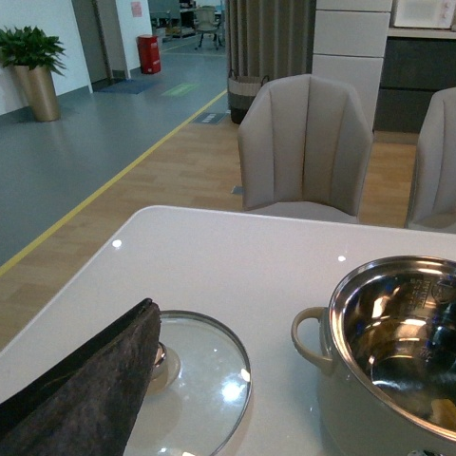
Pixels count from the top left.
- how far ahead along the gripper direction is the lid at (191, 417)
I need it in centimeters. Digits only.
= 19.1
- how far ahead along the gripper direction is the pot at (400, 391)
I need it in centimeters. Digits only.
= 20.6
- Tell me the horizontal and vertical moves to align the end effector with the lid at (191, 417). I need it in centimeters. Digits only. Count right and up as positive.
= -10.8, -32.8
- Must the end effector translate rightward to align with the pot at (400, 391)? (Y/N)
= Y
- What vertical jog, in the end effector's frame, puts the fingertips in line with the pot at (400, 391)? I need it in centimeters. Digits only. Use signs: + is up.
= -30.3
